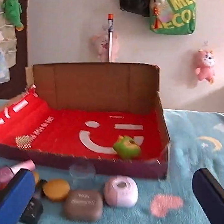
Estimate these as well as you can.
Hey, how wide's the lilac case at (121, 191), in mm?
47 mm
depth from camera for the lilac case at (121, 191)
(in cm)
23.3 cm
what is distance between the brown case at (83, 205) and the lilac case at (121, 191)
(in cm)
5.2 cm
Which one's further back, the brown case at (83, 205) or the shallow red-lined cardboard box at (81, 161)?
The shallow red-lined cardboard box
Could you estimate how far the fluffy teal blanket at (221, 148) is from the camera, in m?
0.358 m
